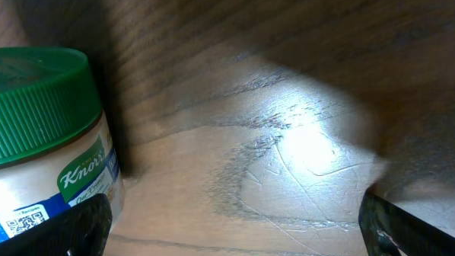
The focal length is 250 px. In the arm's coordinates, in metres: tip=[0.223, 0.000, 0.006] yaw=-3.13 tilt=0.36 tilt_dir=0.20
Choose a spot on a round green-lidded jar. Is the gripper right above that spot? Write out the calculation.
Round green-lidded jar: at (54, 162)
Going straight down, the gripper lands at: (248, 181)
Gap right in the picture ≈ -0.058 m
Gap up in the picture ≈ 0.025 m
Picture right, in the arm's axes = (cos(yaw), sin(yaw)) = (cos(-3.13), sin(-3.13)) = (-1.000, -0.012)
Picture up, in the arm's axes = (-sin(yaw), cos(yaw)) = (0.012, -1.000)
Move = gap right * picture right + gap up * picture up = -0.058 * (-1.000, -0.012) + 0.025 * (0.012, -1.000) = (0.058, -0.024) m
New position = tip + move = (0.223, 0.000) + (0.058, -0.024) = (0.281, -0.024) m
Length of the move = sqrt(0.058^2 + (-0.024)^2) = 0.063 m
Lined up (within 0.02 m)? 0.063 >= 0.02, so no
